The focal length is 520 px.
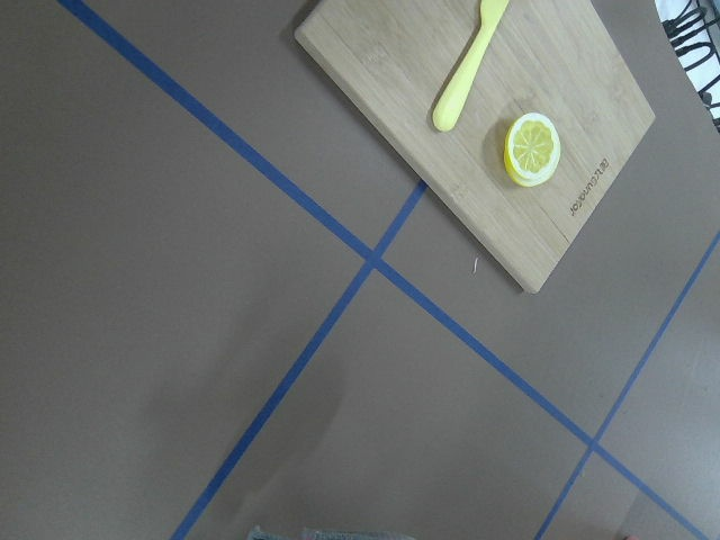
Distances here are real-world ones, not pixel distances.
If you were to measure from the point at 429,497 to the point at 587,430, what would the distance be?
0.227m

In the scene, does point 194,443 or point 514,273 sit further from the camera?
point 514,273

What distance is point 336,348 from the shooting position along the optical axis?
1.473 feet

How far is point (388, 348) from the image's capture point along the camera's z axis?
47.3cm

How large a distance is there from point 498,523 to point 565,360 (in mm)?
195

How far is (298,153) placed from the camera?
40.5 centimetres

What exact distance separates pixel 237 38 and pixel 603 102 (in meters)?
0.363

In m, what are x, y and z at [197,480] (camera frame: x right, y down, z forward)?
(-0.129, 0.164, 0.412)

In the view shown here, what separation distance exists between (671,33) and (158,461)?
2.237ft

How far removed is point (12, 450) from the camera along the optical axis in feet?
1.147

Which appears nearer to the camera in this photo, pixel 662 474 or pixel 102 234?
pixel 102 234

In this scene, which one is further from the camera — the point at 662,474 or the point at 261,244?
the point at 662,474

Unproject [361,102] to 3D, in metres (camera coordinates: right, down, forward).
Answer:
(0.001, -0.133, 0.409)

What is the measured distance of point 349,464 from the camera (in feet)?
1.559

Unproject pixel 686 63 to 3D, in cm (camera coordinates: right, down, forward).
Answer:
(37.6, -24.2, 60.0)

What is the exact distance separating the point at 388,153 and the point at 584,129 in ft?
0.705

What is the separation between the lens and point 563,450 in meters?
0.607

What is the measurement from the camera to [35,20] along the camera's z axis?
316mm

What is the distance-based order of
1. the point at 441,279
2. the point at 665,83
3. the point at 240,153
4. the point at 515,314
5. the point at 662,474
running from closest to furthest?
the point at 240,153, the point at 441,279, the point at 515,314, the point at 665,83, the point at 662,474

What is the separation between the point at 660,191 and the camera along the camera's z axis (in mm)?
609

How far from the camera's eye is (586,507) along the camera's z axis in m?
0.648

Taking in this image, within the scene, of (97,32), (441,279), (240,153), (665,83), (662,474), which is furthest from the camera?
(662,474)
